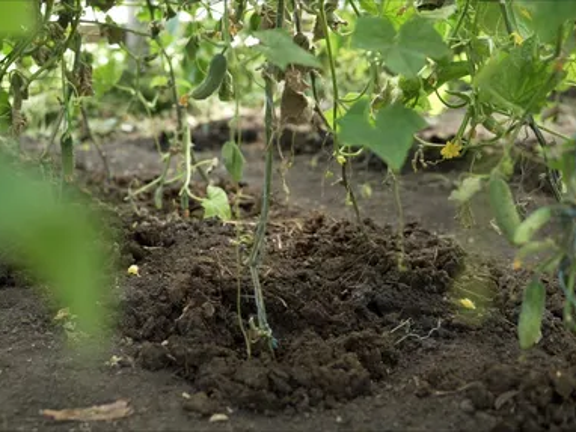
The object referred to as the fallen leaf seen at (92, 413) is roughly 0.4 feet long.
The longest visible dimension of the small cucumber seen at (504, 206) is 0.3 feet.
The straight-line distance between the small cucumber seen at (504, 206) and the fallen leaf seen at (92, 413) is 1.8 feet.
